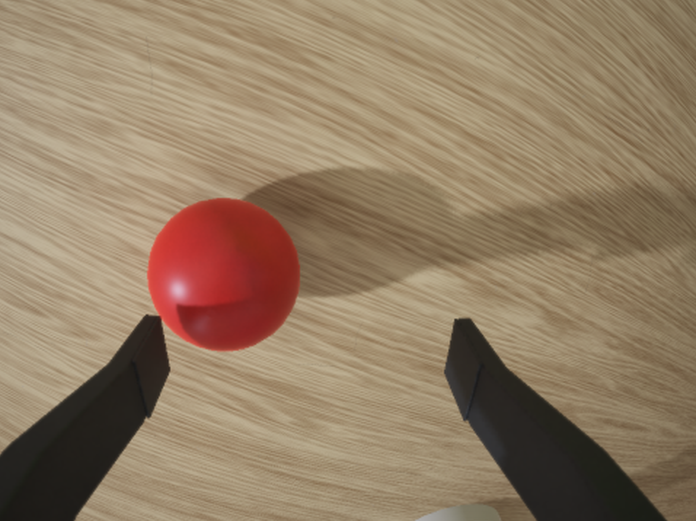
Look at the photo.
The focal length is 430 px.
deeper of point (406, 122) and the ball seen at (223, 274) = Point (406, 122).
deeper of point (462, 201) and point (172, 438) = Point (172, 438).
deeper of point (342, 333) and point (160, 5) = Point (342, 333).
